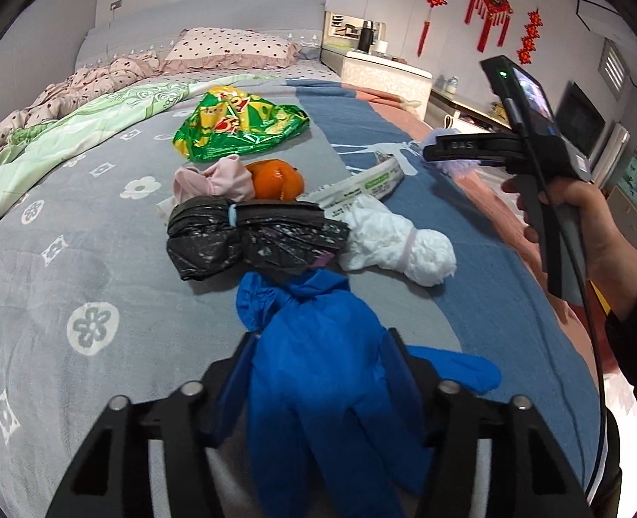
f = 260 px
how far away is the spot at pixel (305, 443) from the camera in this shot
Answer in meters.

Roughly 0.081 meters.

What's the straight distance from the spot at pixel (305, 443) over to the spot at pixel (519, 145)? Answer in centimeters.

About 23.2 centimeters, straight-line.

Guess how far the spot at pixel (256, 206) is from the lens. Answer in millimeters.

That's 162 millimeters.

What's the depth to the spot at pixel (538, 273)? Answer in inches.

It's 7.8 inches away.

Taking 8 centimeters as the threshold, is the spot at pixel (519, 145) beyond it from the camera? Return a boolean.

True

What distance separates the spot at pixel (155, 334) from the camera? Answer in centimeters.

That's 12.3 centimeters.

